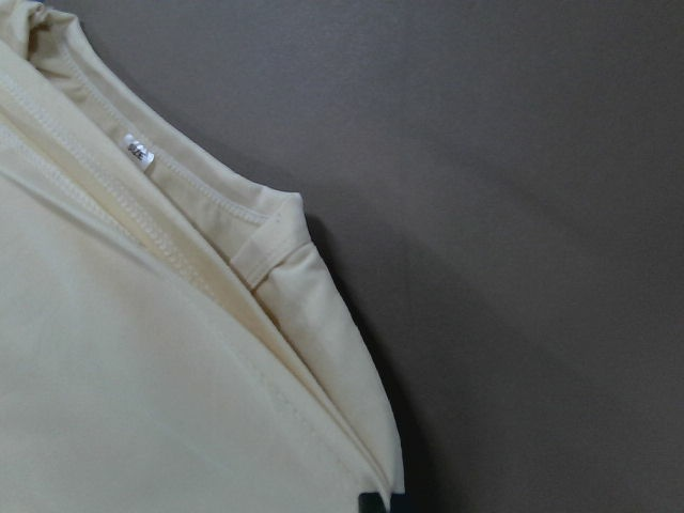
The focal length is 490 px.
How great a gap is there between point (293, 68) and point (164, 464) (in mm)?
174

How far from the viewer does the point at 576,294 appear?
0.182m

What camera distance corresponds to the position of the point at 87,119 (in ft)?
0.739

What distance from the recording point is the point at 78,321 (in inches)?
8.60

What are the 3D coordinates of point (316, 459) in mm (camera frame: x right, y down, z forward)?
(-9, 71, 171)

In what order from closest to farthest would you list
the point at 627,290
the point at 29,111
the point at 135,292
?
the point at 627,290
the point at 135,292
the point at 29,111

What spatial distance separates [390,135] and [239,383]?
11.4 centimetres

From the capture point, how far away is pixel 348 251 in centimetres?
20.3

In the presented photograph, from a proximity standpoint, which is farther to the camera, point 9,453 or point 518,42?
point 9,453

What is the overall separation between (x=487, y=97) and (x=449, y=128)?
0.019 meters

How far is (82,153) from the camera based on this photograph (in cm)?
22.1

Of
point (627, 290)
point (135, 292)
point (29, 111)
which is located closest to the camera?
point (627, 290)

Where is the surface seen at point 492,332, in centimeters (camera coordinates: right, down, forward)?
(5.7, 3.0, 18.8)

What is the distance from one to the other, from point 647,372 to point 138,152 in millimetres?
223

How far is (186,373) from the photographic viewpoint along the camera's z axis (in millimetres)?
197

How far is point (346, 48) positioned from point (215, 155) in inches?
2.88

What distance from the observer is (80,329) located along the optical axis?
218 mm

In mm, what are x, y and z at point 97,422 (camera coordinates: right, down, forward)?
(-107, 73, 214)

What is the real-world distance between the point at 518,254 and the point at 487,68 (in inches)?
2.90

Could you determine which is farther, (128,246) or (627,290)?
(128,246)

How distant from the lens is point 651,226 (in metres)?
0.177

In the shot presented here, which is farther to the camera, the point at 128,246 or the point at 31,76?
the point at 31,76

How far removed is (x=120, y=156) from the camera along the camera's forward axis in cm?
21.8
